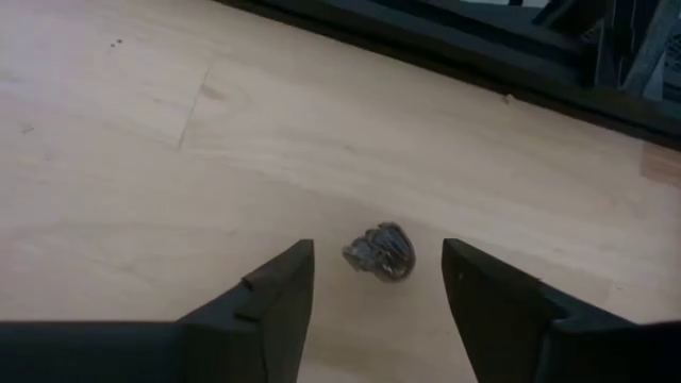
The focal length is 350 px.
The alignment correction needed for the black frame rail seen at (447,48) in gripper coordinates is 32 millimeters right and 61 millimeters up.
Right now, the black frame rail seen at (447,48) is 88 millimeters from the gripper tips.
